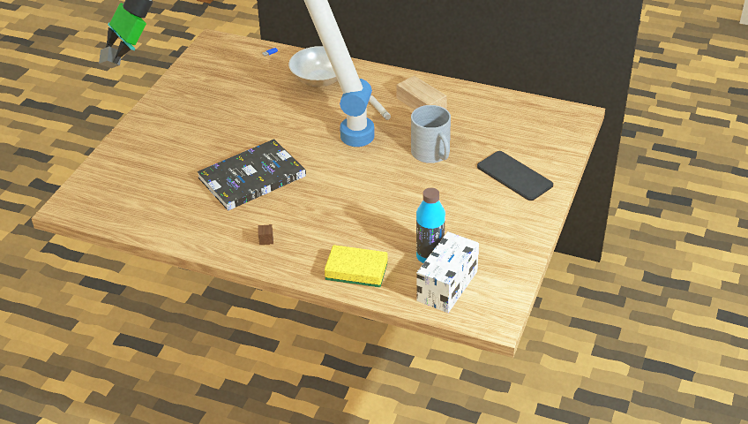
1. Distance of the bowl at (x=312, y=67) from the lens?
Roughly 2.56 metres.
2. Please tell me the depth of the spot at (x=272, y=44) as seen from the camera.
2.65 metres, roughly.
3. Is the box at (x=447, y=272) less than 3 metres away from where the picture was taken? Return a boolean.
true
4. What's the camera's distance to the block at (x=419, y=94)?
I'd estimate 2.42 metres.
